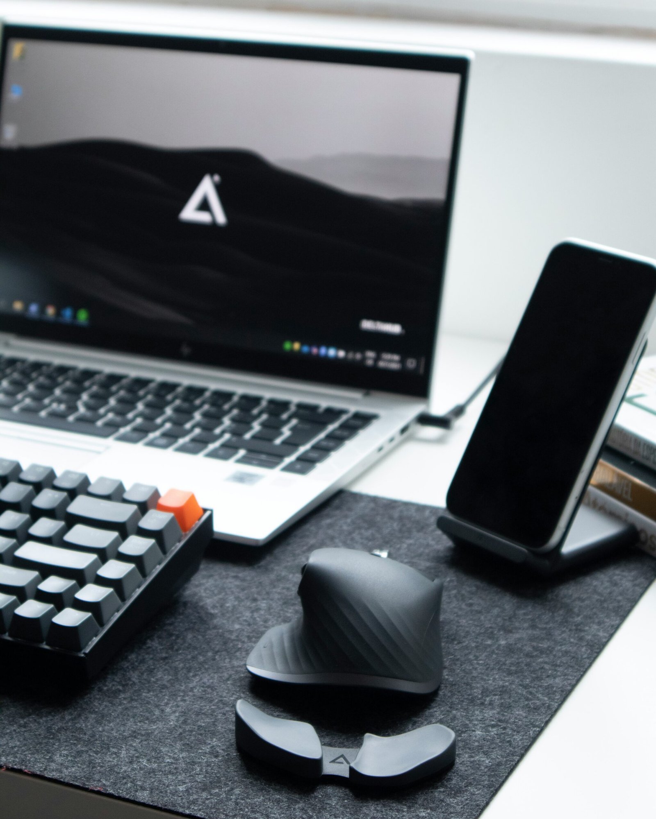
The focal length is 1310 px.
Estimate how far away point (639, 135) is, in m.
0.915
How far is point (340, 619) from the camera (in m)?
0.568
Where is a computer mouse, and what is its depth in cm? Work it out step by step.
Pixel: (357, 627)
Edges: (259, 640), (438, 616)
Apparent span = sqrt((438 - 259)**2 + (640 - 616)**2) = 181 px
Real span ~ 7.9 cm
Depth = focal length * real span / apparent span = 1310 * 7.9 / 181 = 57.2 cm
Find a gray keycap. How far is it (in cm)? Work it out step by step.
Pixel: (57, 562)
Edges: (15, 553), (97, 569)
Apparent span = sqrt((97 - 15)**2 + (569 - 553)**2) = 84 px
Real span ~ 3.8 cm
Depth = focal length * real span / apparent span = 1310 * 3.8 / 84 = 59.3 cm
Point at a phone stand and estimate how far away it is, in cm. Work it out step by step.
Pixel: (563, 555)
Edges: (445, 534), (637, 539)
Apparent span = sqrt((637 - 445)**2 + (539 - 534)**2) = 192 px
Real span ~ 9.9 cm
Depth = focal length * real span / apparent span = 1310 * 9.9 / 192 = 67.5 cm
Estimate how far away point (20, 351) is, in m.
0.918
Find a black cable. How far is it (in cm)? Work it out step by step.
Pixel: (458, 407)
Edges: (423, 426), (504, 357)
Apparent span = sqrt((504 - 423)**2 + (426 - 357)**2) = 106 px
Real span ~ 6.9 cm
Depth = focal length * real span / apparent span = 1310 * 6.9 / 106 = 85.3 cm
